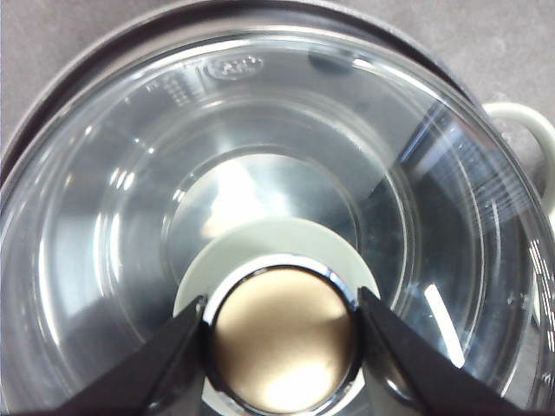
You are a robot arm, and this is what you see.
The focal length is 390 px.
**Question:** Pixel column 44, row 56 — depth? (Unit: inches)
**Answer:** 11.5 inches.

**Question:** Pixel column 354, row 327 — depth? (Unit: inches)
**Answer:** 4.2 inches.

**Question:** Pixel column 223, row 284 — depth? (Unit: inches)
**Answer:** 4.3 inches.

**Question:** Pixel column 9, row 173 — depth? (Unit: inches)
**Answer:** 6.1 inches.

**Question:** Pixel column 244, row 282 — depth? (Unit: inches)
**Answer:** 4.3 inches.

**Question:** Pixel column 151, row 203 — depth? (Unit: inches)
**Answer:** 9.9 inches.

